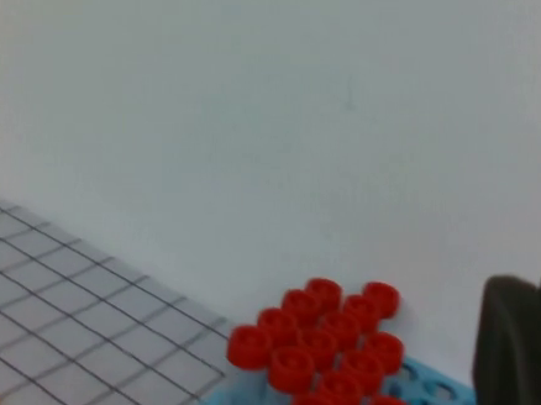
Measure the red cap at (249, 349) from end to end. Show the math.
Physical size ≈ 3.1 cm
Edge pixels: (249, 325), (249, 369)
Size in the image = 369 − 325 = 44 px
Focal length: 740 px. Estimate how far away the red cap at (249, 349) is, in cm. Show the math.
Distance = focal length × physical size / size in the image = 740 × 3.1 / 44 = 52.1 cm
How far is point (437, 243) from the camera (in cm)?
58.8
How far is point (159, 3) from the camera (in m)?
0.706
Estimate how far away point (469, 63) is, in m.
0.549
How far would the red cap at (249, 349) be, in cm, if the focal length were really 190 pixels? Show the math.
Distance = focal length × physical size / size in the image = 190 × 3.1 / 44 = 13.4 cm
